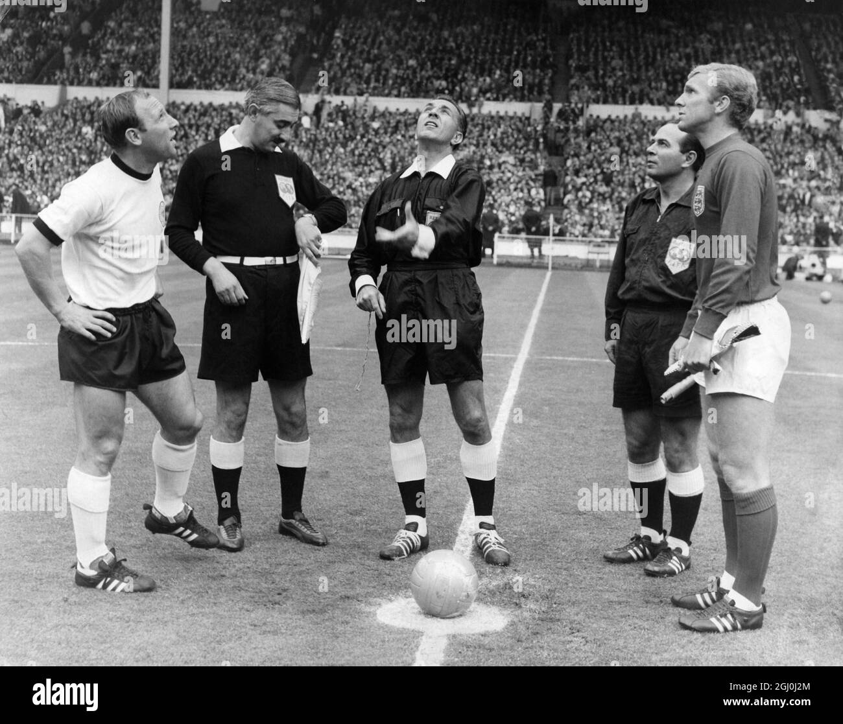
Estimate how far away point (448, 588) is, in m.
4.352
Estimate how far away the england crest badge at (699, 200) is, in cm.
430.5
